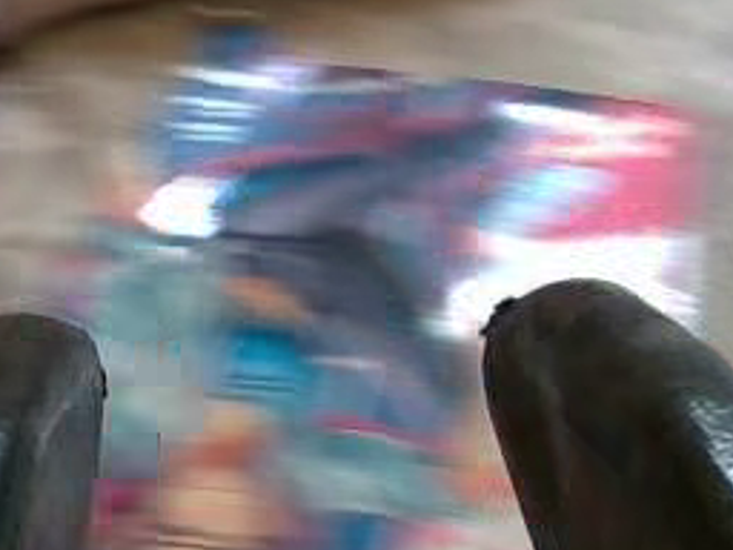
If I'm looking through this camera, how far away is the book near (382, 425)? No need to be exact. 25 cm.
how far away is the book near (382, 425) from the point at (677, 356)
No need to be exact. 18 cm.
Please give distance of the point at (44, 276) from the point at (247, 38). No need to be exact. 10 cm.
Need depth of the point at (247, 38) from the camera. No need to be exact. 35 cm.
Depth estimate for the point at (176, 348), please. No need to be exact. 27 cm.
How far from the point at (322, 391) is the point at (21, 348)? No need to be exact. 17 cm.
Tell me the distance between the point at (542, 391) and the point at (176, 348). No need to be exact. 18 cm.
